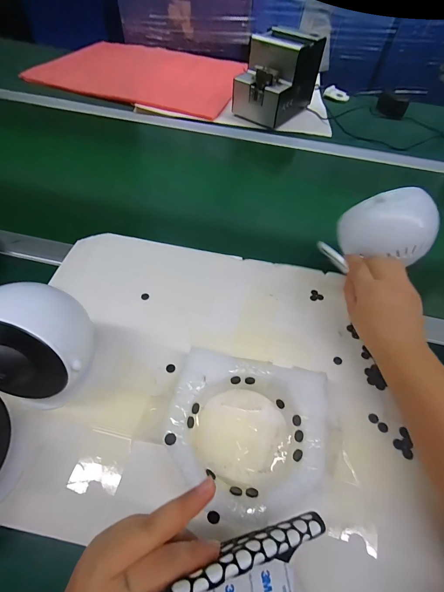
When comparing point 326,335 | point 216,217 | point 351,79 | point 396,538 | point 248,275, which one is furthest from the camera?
point 216,217

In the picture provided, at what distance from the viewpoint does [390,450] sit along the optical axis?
0.300 metres

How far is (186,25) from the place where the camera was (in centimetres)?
90.5

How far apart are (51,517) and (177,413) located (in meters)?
0.136

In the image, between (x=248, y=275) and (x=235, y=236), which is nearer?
(x=248, y=275)

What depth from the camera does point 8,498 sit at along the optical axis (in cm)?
25.6

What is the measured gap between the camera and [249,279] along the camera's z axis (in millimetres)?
407

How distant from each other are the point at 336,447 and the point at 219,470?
0.393ft

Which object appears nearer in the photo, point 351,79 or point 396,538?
point 396,538

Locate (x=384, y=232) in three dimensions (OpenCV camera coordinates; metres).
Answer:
(0.187, -0.073, 0.335)

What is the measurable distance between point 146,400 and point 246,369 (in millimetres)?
113

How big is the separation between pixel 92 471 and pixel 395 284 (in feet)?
1.144

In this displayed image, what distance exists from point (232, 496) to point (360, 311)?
0.220 m

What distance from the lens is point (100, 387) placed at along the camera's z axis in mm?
314

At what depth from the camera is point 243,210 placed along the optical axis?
119.1 cm

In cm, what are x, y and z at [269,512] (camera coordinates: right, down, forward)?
(3.9, 17.5, 23.6)

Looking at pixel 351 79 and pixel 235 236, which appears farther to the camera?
pixel 235 236

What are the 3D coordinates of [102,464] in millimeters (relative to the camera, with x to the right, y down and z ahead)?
(-113, 160, 276)

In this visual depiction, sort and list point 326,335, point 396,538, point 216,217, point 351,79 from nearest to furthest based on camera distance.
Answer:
point 396,538 → point 326,335 → point 351,79 → point 216,217

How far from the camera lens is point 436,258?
79.0cm

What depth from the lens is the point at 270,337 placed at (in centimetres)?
37.9

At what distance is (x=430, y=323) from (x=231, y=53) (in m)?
1.024

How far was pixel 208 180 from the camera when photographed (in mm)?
1144
